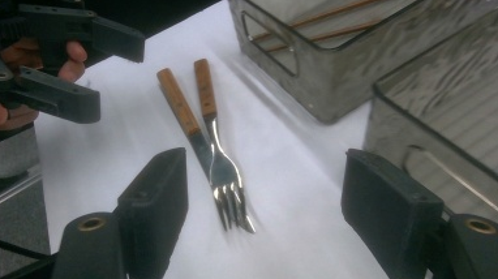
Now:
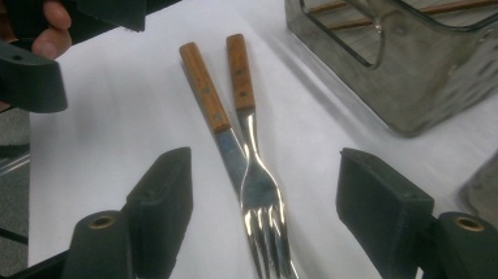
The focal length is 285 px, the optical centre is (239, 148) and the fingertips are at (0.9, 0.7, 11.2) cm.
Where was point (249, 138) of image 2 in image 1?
[213, 137]
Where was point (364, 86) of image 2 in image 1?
[295, 91]
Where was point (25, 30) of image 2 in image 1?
[52, 62]
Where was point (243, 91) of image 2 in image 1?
[207, 102]
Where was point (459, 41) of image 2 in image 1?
[333, 57]
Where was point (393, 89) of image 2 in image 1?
[311, 91]
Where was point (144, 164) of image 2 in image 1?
[137, 166]
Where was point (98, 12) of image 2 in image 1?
[108, 49]
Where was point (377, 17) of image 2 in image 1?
[290, 42]
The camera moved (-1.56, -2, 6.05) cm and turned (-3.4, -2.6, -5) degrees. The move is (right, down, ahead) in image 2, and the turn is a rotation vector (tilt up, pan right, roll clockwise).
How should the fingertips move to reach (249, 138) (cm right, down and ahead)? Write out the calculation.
In image 1: (213, 137)
Lens distortion: small
Without the rotation = (213, 137) rotated by (3.4, 2.6, 5) degrees = (228, 118)
Disparity in x = 228 - 249 = -21 px
Pixels from centre = 228 - 239 = -11 px
Depth = (focal length · move right - pixels from centre · move ahead) / disparity = (285 · (-1.56) - (-11) · 6.05) / (-21) = (-444.6 - (-66.55)) / (-21) = -378.05 / (-21) = 18.0 cm
Right of the camera = (x - centre x) · depth / focal length = (249 - 239) · 18.0 / 285 = 0.6 cm
Down from the camera = (y - centre y) · depth / focal length = (138 - 148) · 18.0 / 285 = -0.6 cm
From the fingertips = (right, down, depth) - fingertips = (0.6, -0.6, 18.0) - (0.9, 0.7, 11.2) = (-0.3, -1.3, 6.8) cm
Between the fingers? no
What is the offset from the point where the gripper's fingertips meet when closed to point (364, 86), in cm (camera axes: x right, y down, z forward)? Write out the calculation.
In image 1: (295, 91)
Lens distortion: small
Without the rotation = (295, 91) rotated by (3.4, 2.6, 5) degrees = (315, 78)
Disparity in x = 315 - 364 = -49 px
Pixels from centre = 315 - 239 = 76 px
Depth = (focal length · move right - pixels from centre · move ahead) / disparity = (285 · (-1.56) - 76 · 6.05) / (-49) = (-444.6 - 459.8) / (-49) = -904.4 / (-49) = 18.5 cm
Right of the camera = (x - centre x) · depth / focal length = (364 - 239) · 18.5 / 285 = 8.1 cm
Down from the camera = (y - centre y) · depth / focal length = (86 - 148) · 18.5 / 285 = -4.0 cm
From the fingertips = (right, down, depth) - fingertips = (8.1, -4.0, 18.5) - (0.9, 0.7, 11.2) = (7.2, -4.7, 7.3) cm
Between the fingers? no
